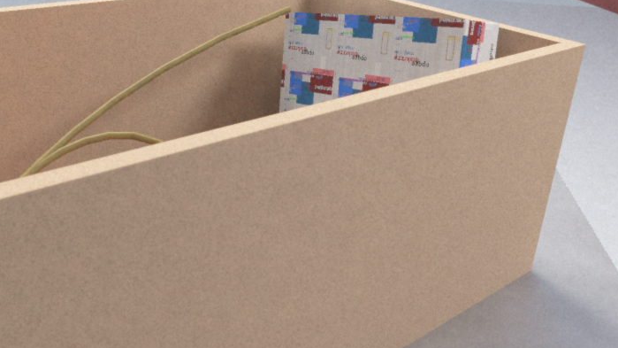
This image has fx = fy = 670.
The spot at pixel (560, 193) is at a depth of 61.8 cm.
The camera is separated from the spot at pixel (201, 186) by 25.6 cm.
By my estimate, the spot at pixel (179, 24) is 51.1 cm from the camera.
